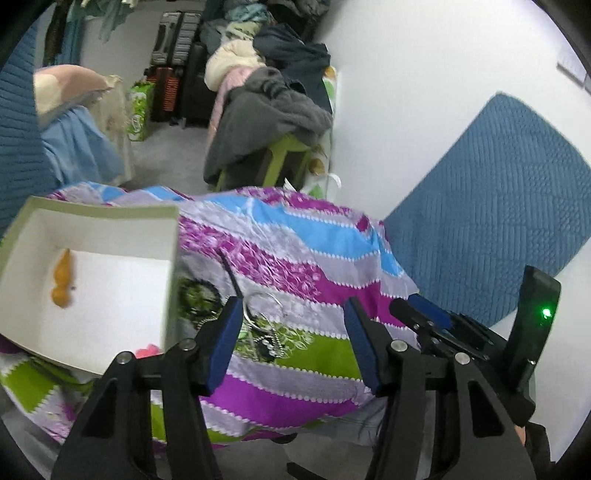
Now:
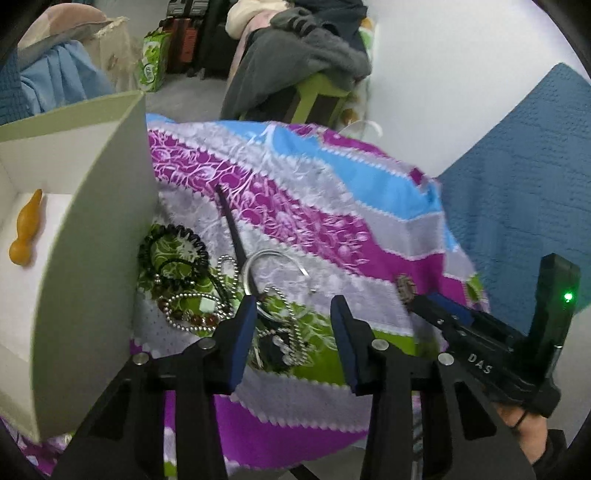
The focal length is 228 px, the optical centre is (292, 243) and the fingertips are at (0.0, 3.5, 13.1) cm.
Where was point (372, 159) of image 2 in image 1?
[326, 217]
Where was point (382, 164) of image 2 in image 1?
[333, 219]
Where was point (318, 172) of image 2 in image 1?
[285, 234]
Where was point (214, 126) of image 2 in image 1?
[210, 203]
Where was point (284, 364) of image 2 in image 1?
[270, 356]
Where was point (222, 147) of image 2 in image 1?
[218, 222]
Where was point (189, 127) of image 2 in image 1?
[194, 207]
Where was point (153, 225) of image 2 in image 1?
[183, 278]
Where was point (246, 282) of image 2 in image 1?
[244, 310]
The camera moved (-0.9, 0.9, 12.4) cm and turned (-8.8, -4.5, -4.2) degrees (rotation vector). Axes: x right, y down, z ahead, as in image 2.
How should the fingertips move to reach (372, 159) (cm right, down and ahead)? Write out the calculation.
In image 1: (326, 217)
Lens distortion: too large to triangulate
Depth ≈ 29.8 cm
Right of the camera ≈ 11.4 cm
Down from the camera ≈ -12.1 cm
From the fingertips = (right, down, depth) − fingertips = (11.4, -12.1, 29.8) − (0.0, 3.5, 13.1) = (11.4, -15.6, 16.7) cm
Between the fingers? no
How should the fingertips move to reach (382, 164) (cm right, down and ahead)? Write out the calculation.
In image 1: (333, 219)
Lens distortion: too large to triangulate
Depth ≈ 29.6 cm
Right of the camera ≈ 12.9 cm
Down from the camera ≈ -11.4 cm
From the fingertips = (right, down, depth) − fingertips = (12.9, -11.4, 29.6) − (0.0, 3.5, 13.1) = (12.9, -14.9, 16.5) cm
Between the fingers? no
